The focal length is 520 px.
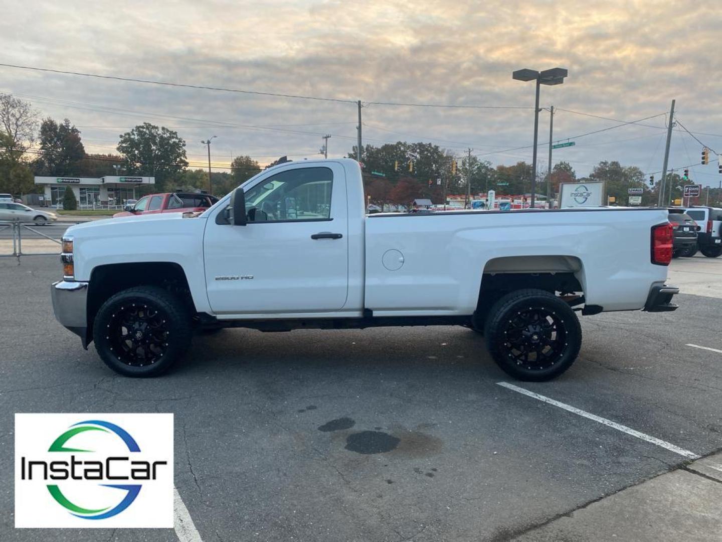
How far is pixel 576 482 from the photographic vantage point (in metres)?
3.30

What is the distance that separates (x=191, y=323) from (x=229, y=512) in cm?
266

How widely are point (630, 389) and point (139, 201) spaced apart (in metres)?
18.7

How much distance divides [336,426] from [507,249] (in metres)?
2.27

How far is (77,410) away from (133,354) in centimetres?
90

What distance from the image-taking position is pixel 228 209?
4934 mm

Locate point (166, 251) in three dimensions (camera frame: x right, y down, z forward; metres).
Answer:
(-1.85, -0.19, 4.98)

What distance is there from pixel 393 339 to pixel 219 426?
10.3 ft

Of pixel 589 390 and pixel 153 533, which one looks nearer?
pixel 153 533

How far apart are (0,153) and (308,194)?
241 ft

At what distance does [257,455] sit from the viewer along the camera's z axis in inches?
143

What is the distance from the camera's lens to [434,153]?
259 ft

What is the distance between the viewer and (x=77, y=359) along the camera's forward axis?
577cm

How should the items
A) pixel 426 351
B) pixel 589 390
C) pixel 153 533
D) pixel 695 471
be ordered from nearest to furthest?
pixel 153 533 < pixel 695 471 < pixel 589 390 < pixel 426 351

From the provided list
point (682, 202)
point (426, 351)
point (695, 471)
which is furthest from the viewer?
point (682, 202)

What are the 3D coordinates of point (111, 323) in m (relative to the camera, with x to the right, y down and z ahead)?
(-2.41, 0.51, 5.05)

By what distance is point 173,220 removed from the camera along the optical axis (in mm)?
5074

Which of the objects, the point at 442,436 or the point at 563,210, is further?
the point at 563,210

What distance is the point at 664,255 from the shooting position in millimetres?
4977

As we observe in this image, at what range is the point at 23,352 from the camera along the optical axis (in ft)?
19.6

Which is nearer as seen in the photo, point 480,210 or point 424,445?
point 424,445

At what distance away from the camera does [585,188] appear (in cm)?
2325

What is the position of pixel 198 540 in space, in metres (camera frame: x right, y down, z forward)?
(-0.84, 1.39, 2.70)
